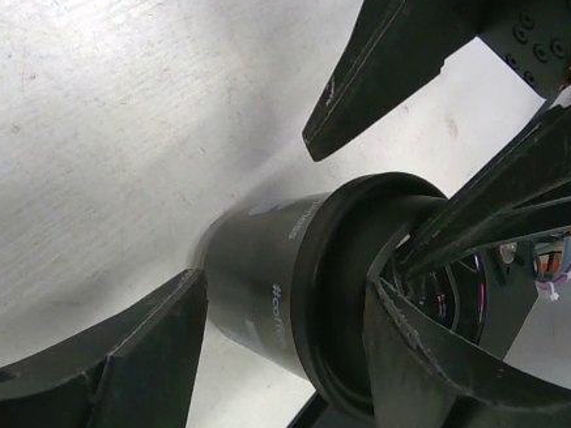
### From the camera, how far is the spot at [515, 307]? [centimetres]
Approx. 44 centimetres.

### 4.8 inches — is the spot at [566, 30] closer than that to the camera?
No.

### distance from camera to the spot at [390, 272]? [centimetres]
Approx. 16 centimetres.

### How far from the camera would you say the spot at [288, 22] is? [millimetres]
Approx. 271 millimetres.

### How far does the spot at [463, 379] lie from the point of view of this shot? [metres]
Approx. 0.07 metres.

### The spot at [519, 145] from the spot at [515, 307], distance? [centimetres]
Approx. 36 centimetres.

